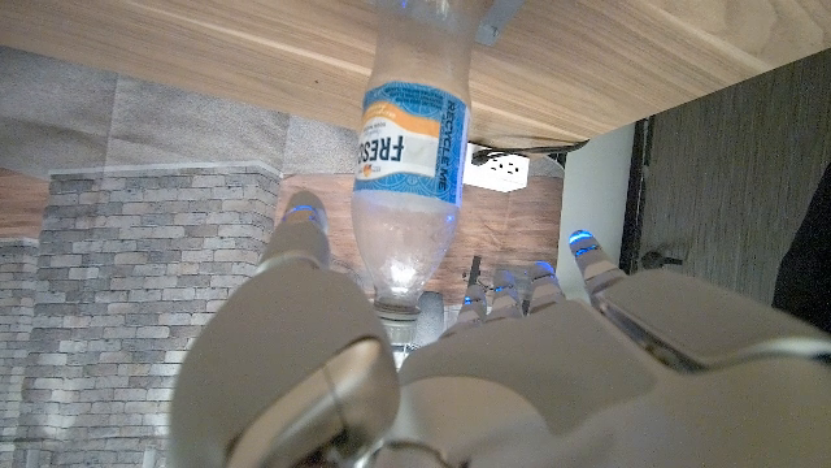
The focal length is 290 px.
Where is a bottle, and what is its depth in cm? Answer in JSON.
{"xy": [417, 99], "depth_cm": 14.8}
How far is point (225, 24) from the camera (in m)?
0.261
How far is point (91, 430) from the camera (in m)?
0.423
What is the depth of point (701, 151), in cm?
121.1
